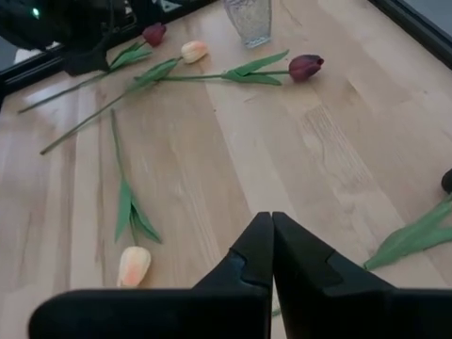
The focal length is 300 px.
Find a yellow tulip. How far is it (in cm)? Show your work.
Location: (195, 50)
Opposite edges: (182, 56), (205, 45)
Span in pixels = √((205 − 182)² + (56 − 45)²) = 25 px
Physical span ≈ 4.5 cm
Distance from the camera = focal length × physical span ÷ span in pixels = 300 × 4.5 ÷ 25 = 54.0 cm
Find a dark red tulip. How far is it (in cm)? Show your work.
Location: (303, 67)
Opposite edges: (289, 68), (320, 68)
Span in pixels = 320 − 289 = 31 px
Physical span ≈ 4.2 cm
Distance from the camera = focal length × physical span ÷ span in pixels = 300 × 4.2 ÷ 31 = 40.6 cm
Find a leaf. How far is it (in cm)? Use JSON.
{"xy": [262, 62], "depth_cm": 44.5}
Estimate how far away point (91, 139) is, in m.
0.50
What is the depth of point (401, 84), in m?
0.39
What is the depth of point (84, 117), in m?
0.54
